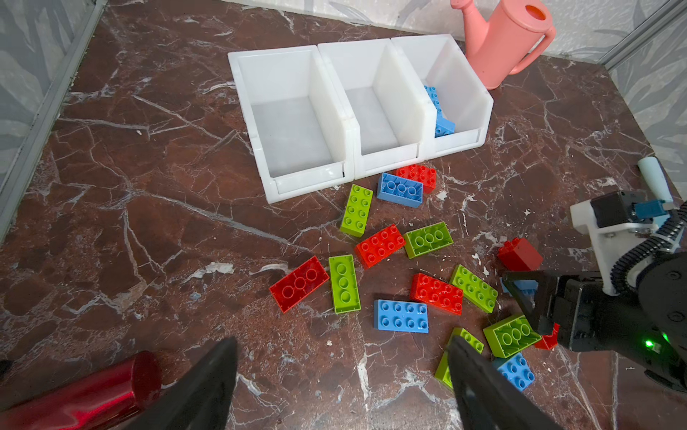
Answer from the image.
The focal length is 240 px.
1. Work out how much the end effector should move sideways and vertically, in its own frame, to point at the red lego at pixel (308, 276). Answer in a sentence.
To center the red lego at pixel (308, 276) on the tool axis, the gripper moves 1 in to the left and 4 in down.
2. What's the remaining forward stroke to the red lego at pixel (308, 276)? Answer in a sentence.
The remaining forward travel before the fingers are even with the red lego at pixel (308, 276) is 7 in.
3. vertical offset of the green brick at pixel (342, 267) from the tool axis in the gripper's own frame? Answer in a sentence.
The TCP, moving up or down in the gripper frame to center on the green brick at pixel (342, 267), needs to go 4 in down.
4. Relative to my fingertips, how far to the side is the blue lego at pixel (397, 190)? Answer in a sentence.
The arm's lateral step to align the jaws with the blue lego at pixel (397, 190) is 3 in to the right.
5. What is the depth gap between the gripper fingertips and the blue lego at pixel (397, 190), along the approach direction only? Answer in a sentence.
The gripper's remaining advance to be level with the blue lego at pixel (397, 190) is 11 in.
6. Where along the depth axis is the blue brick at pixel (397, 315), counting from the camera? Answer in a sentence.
From the look of it, the blue brick at pixel (397, 315) is 11 in from the camera.
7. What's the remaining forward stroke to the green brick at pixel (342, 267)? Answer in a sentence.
The axial distance from the jaws to the green brick at pixel (342, 267) is 7 in.
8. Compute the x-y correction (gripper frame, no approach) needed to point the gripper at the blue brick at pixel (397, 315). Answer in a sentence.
The in-plane displacement from the gripper axis to the blue brick at pixel (397, 315) amounts to 3 in to the right and 6 in down.
